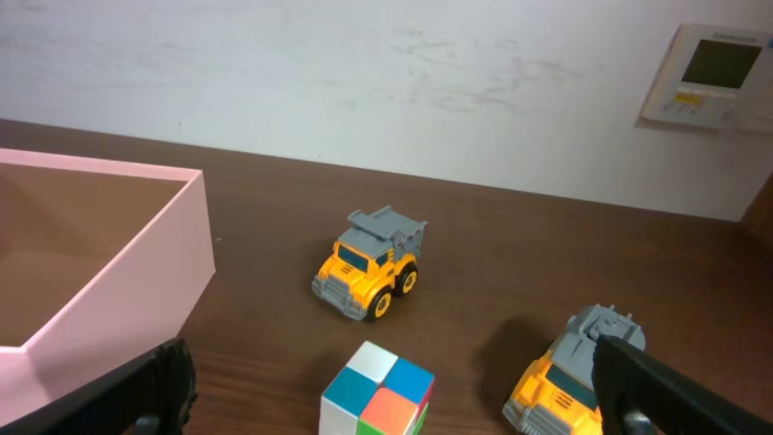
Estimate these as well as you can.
Q: Give the vector from the gripper fingertips to the toy truck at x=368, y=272 in cm, in the camera frame with x forward, y right, z down.
A: 22.3, -1.1, 1.1
